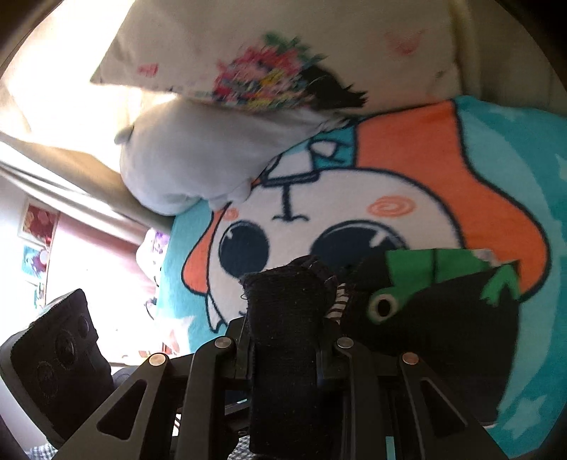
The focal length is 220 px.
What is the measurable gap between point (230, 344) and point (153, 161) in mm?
324

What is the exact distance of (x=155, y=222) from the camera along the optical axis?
50.0cm

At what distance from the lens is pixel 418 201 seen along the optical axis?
178 millimetres

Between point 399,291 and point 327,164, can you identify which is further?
point 327,164

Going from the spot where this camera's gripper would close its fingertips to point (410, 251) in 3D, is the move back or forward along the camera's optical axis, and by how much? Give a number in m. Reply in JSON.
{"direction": "forward", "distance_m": 0.037}

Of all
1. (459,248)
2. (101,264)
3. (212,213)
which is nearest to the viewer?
(459,248)

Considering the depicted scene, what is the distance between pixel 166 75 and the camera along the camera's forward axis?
5.76 inches

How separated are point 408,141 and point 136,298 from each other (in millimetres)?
1744

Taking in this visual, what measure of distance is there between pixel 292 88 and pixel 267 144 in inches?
4.52

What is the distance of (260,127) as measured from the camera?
26.2cm

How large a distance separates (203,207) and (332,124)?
29.1cm

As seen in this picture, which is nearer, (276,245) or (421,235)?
(421,235)

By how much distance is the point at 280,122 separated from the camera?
0.854 ft

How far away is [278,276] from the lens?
0.096 m

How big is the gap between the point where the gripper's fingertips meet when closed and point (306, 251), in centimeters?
12.3

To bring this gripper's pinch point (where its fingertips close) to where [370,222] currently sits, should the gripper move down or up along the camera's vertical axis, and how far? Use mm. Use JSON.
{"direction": "up", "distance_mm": 57}

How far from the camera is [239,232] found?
32.8 centimetres

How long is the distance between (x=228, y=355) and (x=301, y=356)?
0.029 m

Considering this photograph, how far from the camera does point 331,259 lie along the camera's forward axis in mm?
224

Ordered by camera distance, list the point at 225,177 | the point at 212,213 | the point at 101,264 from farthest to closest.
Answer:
the point at 101,264 → the point at 212,213 → the point at 225,177

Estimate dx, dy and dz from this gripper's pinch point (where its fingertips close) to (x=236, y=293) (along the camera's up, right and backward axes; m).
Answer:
(-0.034, -0.062, -0.164)

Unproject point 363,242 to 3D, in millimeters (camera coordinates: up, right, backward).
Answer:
(0, 83, -206)

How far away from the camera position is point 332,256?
22.4cm

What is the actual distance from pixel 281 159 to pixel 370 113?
146 mm

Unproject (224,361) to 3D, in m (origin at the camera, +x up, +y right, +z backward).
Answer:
(-0.046, -0.021, -0.073)

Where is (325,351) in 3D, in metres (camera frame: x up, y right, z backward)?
(-0.043, 0.018, -0.077)
